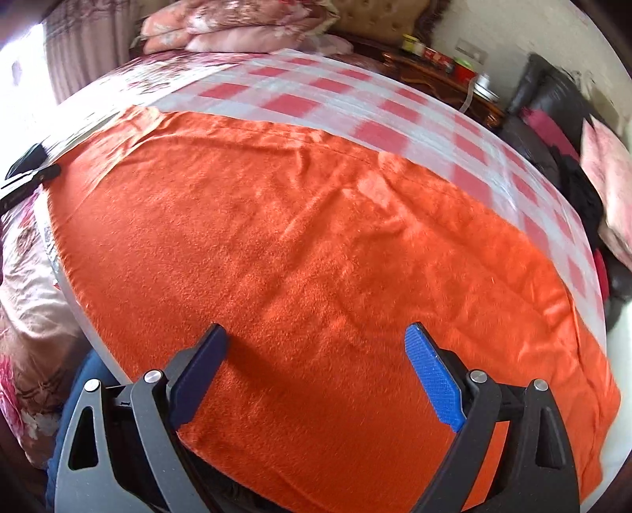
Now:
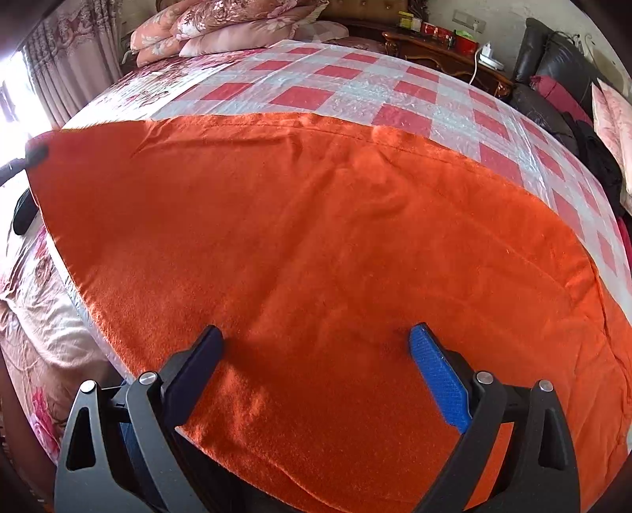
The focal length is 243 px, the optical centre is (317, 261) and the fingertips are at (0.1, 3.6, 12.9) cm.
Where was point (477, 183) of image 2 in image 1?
[471, 215]
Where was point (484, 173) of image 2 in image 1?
[477, 207]
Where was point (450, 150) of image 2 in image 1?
[448, 183]
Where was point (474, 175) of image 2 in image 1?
[469, 208]
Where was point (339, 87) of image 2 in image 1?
[336, 102]
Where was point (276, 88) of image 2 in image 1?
[270, 94]
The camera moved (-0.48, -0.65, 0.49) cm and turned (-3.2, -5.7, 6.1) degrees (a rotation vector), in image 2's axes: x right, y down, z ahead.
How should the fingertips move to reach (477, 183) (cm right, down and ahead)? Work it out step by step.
In image 1: (471, 215)
Lens distortion: too large to triangulate
Depth ≈ 13.4 cm
Right of the camera ≈ 11.0 cm
Down from the camera ≈ -5.4 cm
From the fingertips = (right, down, depth) − fingertips = (11.0, -5.4, 13.4) − (0.1, 3.6, 12.9) = (10.9, -9.0, 0.5) cm
Between the fingers? no
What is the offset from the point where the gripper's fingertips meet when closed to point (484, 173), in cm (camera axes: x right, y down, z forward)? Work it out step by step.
In image 1: (477, 207)
Lens distortion: too large to triangulate
Depth ≈ 13.5 cm
Right of the camera ≈ 11.9 cm
Down from the camera ≈ -6.3 cm
From the fingertips = (right, down, depth) − fingertips = (11.9, -6.3, 13.5) − (0.1, 3.6, 12.9) = (11.8, -9.9, 0.6) cm
Between the fingers? no
